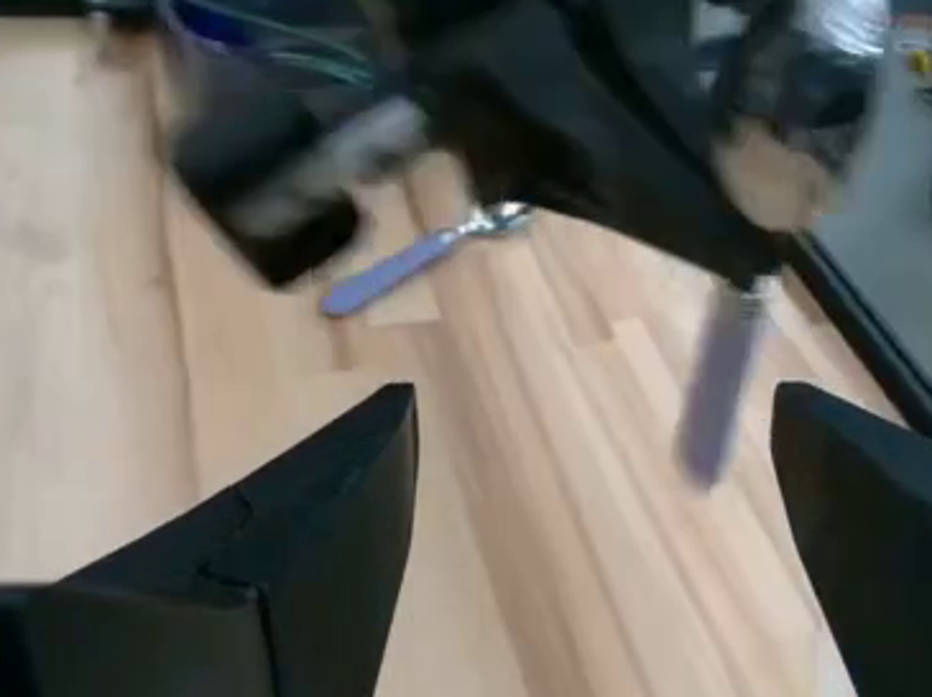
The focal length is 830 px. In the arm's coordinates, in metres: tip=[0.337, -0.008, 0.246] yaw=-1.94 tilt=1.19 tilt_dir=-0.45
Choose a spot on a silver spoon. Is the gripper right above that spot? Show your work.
Silver spoon: at (363, 289)
Spot straight below the gripper: below the picture
Error right in the picture ~ -0.053 m
Error up in the picture ~ 0.268 m
Picture right, in the arm's axes = (cos(yaw), sin(yaw)) = (cos(-1.94), sin(-1.94)) = (-0.361, -0.933)
Picture up, in the arm's axes = (-sin(yaw), cos(yaw)) = (0.933, -0.361)
Move = error right * picture right + error up * picture up = -0.053 * (-0.361, -0.933) + 0.268 * (0.933, -0.361) = (0.269, -0.047) m
Goal = tip + move = (0.337, -0.008) + (0.269, -0.047) = (0.606, -0.055) m
Length of the move = sqrt(0.269**2 + (-0.047)**2) = 0.273 m
Lined up (within 0.02 m)? 0.273 >= 0.02, so no
